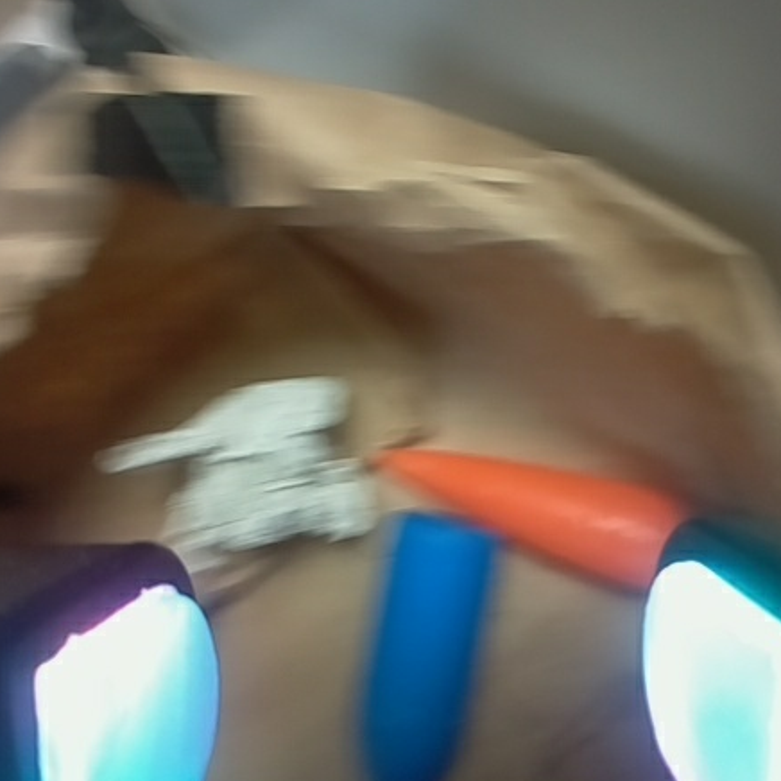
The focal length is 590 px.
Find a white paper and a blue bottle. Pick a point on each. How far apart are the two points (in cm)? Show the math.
White paper: at (264, 461), depth ~ 17.7 cm
Blue bottle: at (427, 643), depth ~ 16.8 cm
Gap across the image ~ 7.0 cm
Depth gap = 17.7 - 16.8 = 0.9 cm
Straight-line distance = sqrt(gap across the image**2 + depth gap**2) = sqrt(7.0**2 + 0.9**2) = 7.1 cm
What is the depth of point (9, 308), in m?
0.131
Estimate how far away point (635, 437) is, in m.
0.186
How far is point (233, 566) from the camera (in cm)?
19.5
